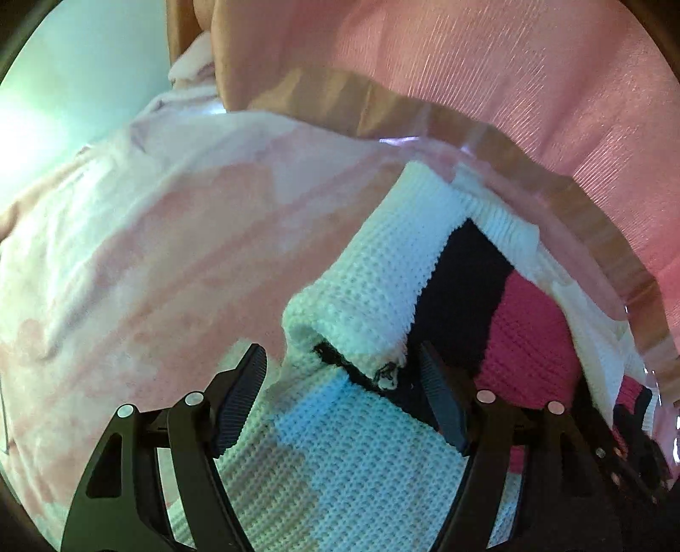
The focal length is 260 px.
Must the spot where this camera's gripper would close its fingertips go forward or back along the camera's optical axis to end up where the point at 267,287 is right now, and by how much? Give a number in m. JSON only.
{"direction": "forward", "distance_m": 0.034}

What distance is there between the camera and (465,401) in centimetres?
6.9

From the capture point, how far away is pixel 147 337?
0.14m

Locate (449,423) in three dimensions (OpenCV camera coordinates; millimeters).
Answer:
(37, 47, 71)

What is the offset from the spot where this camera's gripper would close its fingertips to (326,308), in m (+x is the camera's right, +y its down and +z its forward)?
(-0.004, -0.024, -0.028)

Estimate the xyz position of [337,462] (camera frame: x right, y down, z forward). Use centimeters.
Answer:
(0.0, 8.0, 9.5)

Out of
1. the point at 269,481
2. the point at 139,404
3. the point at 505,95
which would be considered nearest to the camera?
the point at 269,481

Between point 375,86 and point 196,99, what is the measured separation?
224mm

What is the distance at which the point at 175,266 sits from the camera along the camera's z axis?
16.1cm

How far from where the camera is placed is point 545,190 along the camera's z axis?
202 mm

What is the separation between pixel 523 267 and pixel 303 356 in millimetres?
180

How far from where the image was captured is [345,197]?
20.4 cm

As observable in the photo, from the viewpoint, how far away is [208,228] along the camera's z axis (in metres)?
0.18

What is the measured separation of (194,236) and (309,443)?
160 mm

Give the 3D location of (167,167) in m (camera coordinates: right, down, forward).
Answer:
(-0.162, -0.108, 0.193)

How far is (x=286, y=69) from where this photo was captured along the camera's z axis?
19.5 cm

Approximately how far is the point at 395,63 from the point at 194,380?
0.947 ft

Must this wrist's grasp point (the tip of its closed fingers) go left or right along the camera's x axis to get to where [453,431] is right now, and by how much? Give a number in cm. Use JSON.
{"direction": "right", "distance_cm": 3.6}

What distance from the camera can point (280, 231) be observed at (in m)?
0.18

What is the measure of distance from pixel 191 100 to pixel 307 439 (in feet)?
1.23

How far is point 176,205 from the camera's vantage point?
0.18 metres

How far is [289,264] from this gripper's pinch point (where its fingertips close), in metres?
0.07

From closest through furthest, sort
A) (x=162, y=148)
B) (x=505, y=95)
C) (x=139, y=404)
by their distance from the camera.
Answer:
(x=139, y=404) < (x=505, y=95) < (x=162, y=148)

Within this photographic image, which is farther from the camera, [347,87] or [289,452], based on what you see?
[347,87]

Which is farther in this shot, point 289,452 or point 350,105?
point 350,105

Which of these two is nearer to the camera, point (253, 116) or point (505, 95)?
point (505, 95)

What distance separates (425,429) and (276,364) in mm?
90
